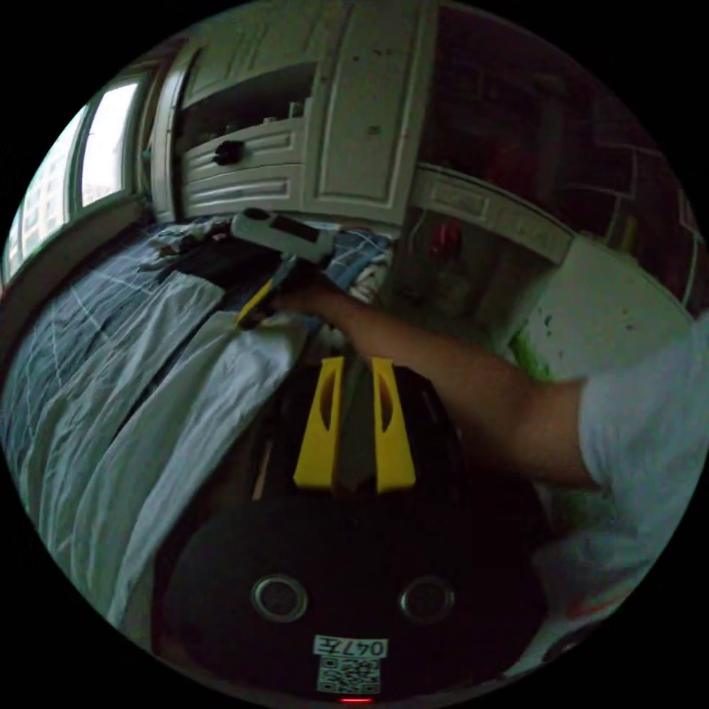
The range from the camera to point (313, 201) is 0.848 m.
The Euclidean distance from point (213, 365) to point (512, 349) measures 1.569 m.
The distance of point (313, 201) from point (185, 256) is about 0.674 m.
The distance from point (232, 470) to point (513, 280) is 1.786 m.
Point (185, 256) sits 0.484 m from the camera.
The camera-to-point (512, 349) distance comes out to 1.182 m.
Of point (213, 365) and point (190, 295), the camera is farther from point (190, 295).
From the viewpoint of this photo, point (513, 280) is 1.203 m away.
